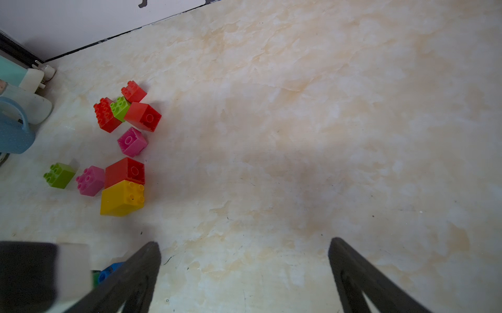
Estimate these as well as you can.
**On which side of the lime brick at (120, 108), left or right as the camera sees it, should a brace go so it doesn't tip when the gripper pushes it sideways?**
Left.

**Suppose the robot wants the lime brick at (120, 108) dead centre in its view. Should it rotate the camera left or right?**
Left.

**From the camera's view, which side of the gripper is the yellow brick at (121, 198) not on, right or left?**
Right.

